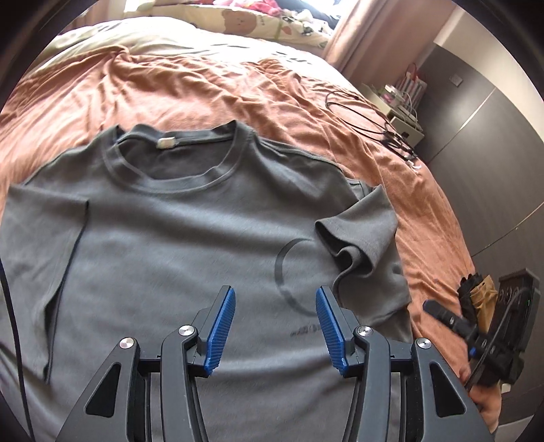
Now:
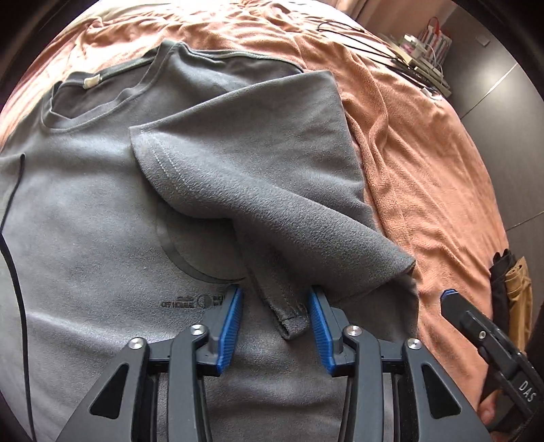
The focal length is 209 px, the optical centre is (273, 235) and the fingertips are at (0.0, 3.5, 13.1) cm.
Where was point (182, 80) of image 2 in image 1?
[263, 171]
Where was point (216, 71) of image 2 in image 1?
[283, 165]
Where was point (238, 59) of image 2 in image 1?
[299, 157]
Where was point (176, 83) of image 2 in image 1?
[257, 172]
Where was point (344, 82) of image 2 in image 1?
[358, 171]
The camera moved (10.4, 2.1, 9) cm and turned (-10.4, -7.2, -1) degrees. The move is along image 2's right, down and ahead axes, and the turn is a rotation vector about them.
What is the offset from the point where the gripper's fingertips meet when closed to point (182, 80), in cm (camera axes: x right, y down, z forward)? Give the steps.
Same point in image 1: (263, 171)
Lens distortion: too large to triangulate
Estimated depth ≈ 13.9 cm
Right of the camera ≈ -8.3 cm
Down from the camera ≈ -14.2 cm
Offset = (right, down, depth) - fingertips = (-8.3, -14.2, 13.9) - (0.0, 3.5, 13.1) = (-8.3, -17.7, 0.8) cm
Would the fingertips close on that exact spot? no
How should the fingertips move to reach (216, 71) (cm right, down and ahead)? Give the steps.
Same point in image 1: (283, 165)
Lens distortion: too large to triangulate
Estimated depth ≈ 15.0 cm
Right of the camera ≈ -5.5 cm
Down from the camera ≈ -15.8 cm
Offset = (right, down, depth) - fingertips = (-5.5, -15.8, 15.0) - (0.0, 3.5, 13.1) = (-5.5, -19.3, 1.9) cm
Would the fingertips close on that exact spot? no
